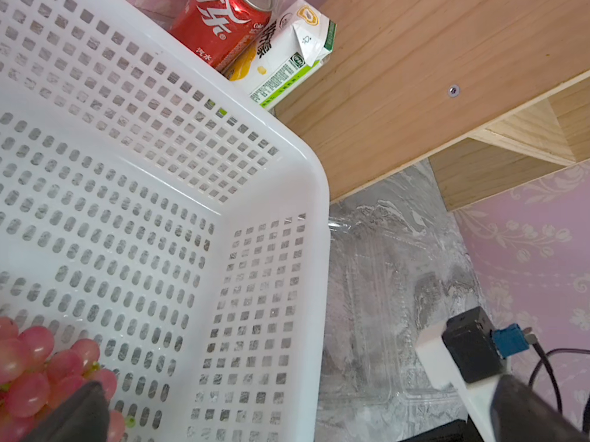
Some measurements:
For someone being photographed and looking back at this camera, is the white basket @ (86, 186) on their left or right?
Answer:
Right
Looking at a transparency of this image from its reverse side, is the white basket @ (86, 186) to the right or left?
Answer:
Right
